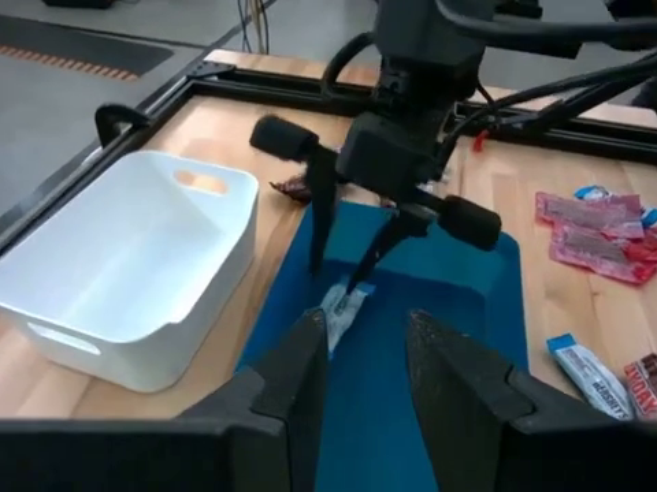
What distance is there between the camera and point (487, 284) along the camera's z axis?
40.8 cm

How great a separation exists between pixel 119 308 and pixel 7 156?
2167 mm

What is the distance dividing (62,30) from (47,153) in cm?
166.5

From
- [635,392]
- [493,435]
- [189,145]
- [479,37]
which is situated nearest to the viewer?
[493,435]

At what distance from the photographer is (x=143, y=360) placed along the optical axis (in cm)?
29.4

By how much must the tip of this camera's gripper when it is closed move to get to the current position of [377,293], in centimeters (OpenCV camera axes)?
(3.5, 2.4, 30.3)

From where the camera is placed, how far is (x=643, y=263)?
1.491 ft

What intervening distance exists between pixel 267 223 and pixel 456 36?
0.959 ft

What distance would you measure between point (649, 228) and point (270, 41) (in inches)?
122.27

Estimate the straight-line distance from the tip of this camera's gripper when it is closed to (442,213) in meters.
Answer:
0.213

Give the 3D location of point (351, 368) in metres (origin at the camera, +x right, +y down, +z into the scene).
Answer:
(0.018, 0.098, 0.355)

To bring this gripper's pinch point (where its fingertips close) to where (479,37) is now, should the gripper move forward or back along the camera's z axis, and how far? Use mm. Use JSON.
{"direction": "forward", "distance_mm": 107}

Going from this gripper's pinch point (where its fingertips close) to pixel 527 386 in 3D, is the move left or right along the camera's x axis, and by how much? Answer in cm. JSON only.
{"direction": "right", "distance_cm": 2.1}

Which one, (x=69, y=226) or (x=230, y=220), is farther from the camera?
(x=230, y=220)

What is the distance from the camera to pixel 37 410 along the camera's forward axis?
317mm

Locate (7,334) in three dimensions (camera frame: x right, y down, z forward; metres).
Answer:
(-0.265, 0.073, 0.361)

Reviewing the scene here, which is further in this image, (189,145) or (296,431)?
(189,145)

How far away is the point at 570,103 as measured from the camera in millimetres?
580

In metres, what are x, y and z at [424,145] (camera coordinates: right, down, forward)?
(0.057, -0.060, 0.265)

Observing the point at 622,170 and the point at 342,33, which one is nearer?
the point at 622,170

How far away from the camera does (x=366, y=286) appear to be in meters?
0.416

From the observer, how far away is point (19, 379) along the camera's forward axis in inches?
13.13

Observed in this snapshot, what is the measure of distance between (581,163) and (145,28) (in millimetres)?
3500

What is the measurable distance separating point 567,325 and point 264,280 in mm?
279

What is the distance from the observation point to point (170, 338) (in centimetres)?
30.1

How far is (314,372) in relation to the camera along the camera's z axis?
0.259 feet

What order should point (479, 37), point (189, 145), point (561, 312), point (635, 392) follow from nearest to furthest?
point (479, 37) → point (635, 392) → point (561, 312) → point (189, 145)
